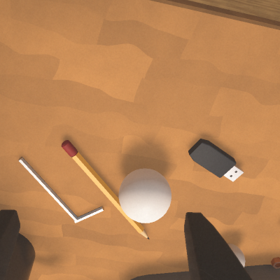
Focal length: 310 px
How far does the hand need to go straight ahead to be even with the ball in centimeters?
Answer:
6
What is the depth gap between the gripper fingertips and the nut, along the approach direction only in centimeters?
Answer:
9
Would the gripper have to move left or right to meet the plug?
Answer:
right
